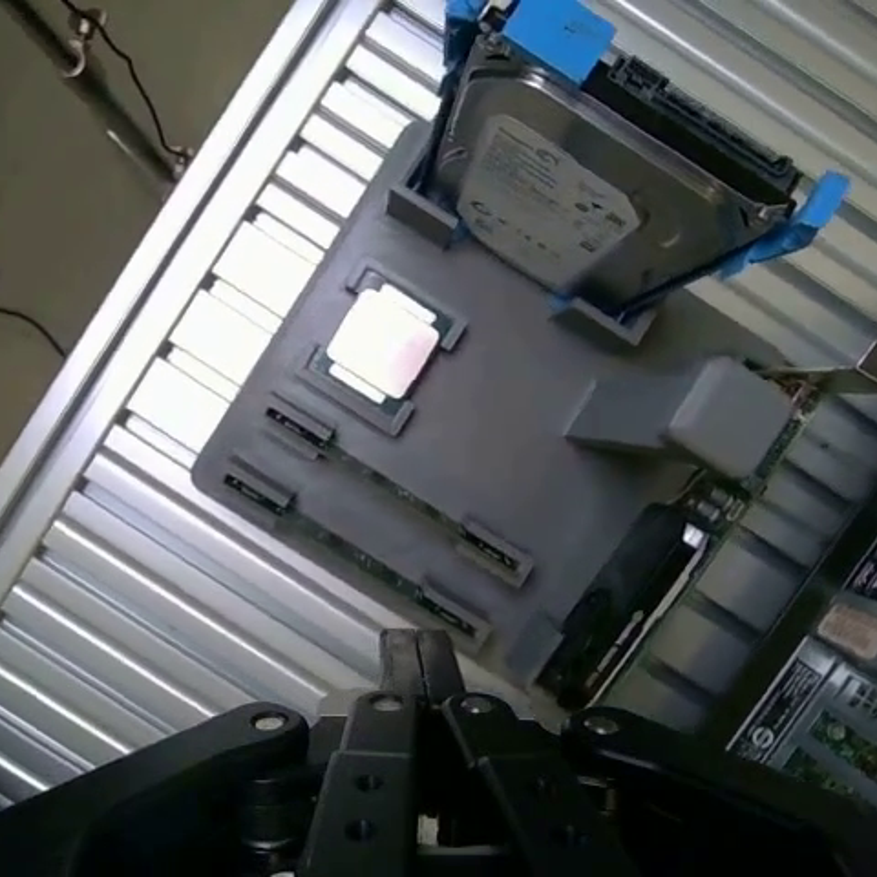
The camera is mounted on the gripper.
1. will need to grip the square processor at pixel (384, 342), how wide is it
It measures about 1.7 in.
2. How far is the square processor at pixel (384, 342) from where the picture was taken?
The square processor at pixel (384, 342) sits about 13.0 in away.
